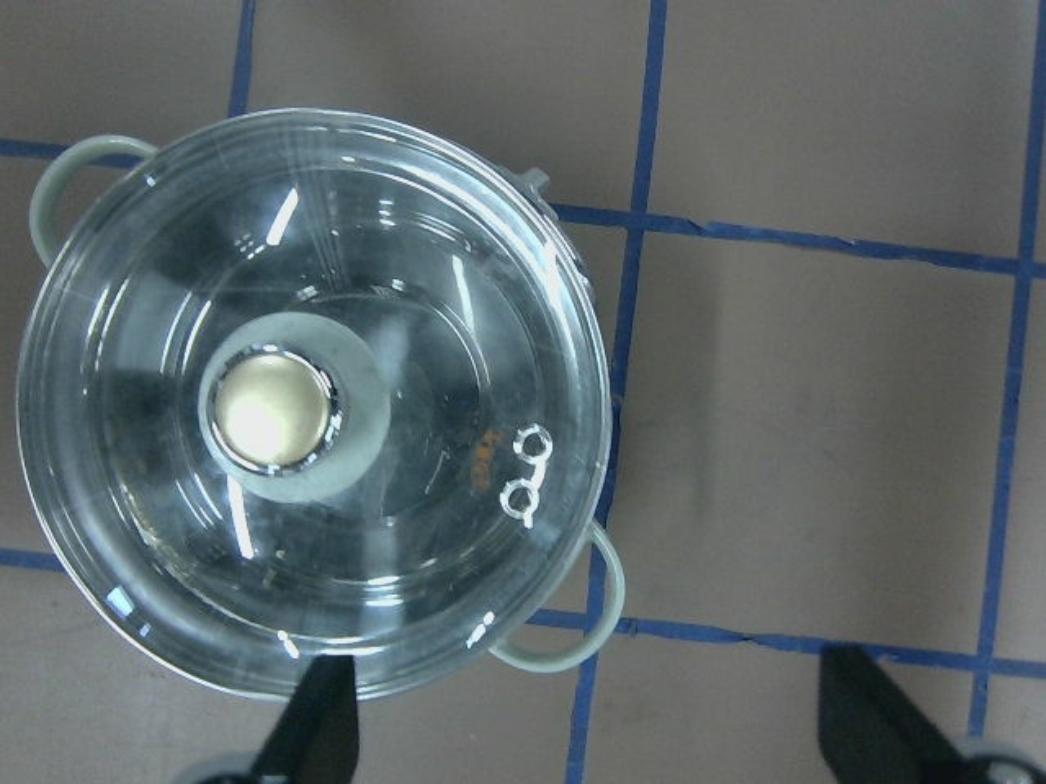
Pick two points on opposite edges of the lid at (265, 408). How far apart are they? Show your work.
Actual span ~ 24.5 cm
Edges: (16, 428), (606, 382)
Span in the image = sqrt((606 - 16)**2 + (428 - 382)**2) = 592 px
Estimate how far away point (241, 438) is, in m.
0.25
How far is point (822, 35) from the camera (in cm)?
45.0
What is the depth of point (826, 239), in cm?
45.0
